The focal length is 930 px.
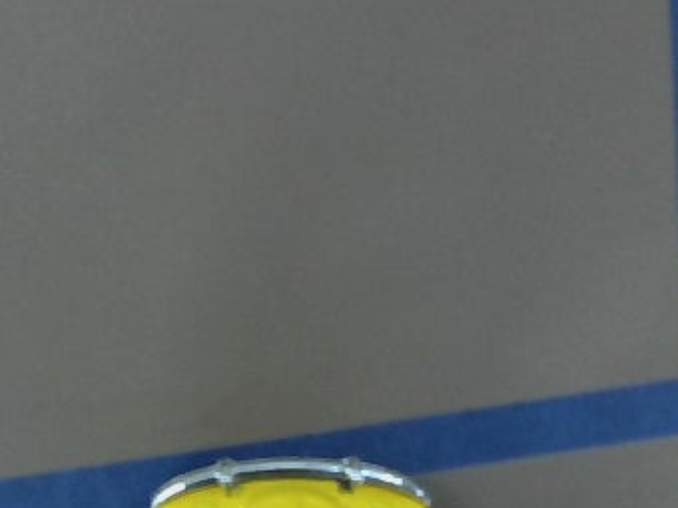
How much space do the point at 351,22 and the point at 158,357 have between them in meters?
0.064

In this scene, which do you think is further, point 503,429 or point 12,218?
point 503,429

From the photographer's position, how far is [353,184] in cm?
15.6

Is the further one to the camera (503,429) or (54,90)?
(503,429)

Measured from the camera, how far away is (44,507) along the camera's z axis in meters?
0.150

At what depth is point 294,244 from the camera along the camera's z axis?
0.508 ft

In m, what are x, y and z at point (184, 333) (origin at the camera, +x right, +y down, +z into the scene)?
(-0.026, 0.013, 0.152)

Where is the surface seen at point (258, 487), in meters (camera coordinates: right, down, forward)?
(-0.012, 0.035, 0.139)

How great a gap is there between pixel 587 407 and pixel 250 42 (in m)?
0.087

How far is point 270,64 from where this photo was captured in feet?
0.493

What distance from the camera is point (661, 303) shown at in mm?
171

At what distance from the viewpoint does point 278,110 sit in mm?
151

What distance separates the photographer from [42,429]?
14.9 cm

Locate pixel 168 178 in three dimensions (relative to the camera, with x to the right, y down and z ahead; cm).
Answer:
(-2.8, -1.2, 14.9)

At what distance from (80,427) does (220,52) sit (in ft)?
0.216

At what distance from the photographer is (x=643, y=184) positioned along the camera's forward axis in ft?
0.549

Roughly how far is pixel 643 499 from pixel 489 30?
88mm

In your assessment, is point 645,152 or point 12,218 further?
point 645,152

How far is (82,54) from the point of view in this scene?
5.64 inches

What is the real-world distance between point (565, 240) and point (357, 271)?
0.120ft

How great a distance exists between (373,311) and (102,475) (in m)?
0.054
